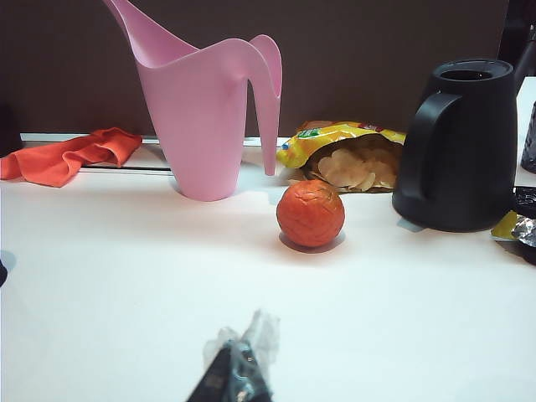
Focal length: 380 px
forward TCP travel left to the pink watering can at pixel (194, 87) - 377 millimeters.
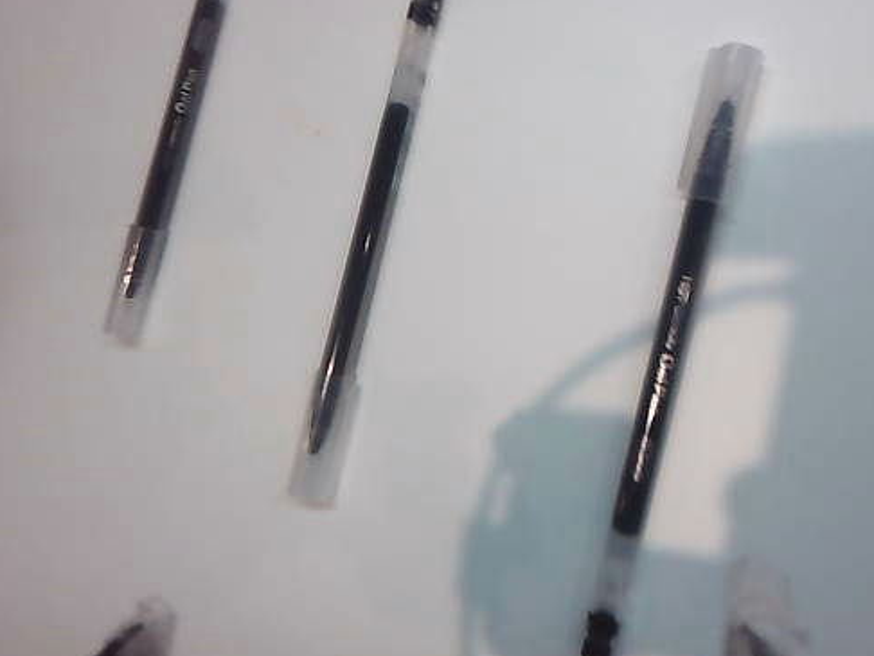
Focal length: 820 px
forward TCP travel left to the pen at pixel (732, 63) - 144 millimeters.
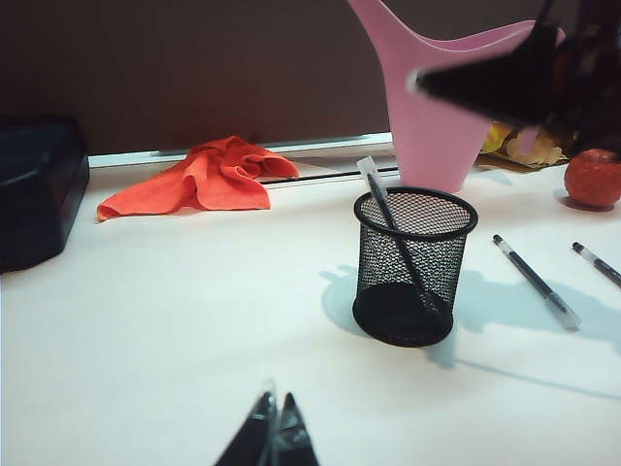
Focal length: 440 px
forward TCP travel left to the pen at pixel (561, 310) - 235 millimeters.
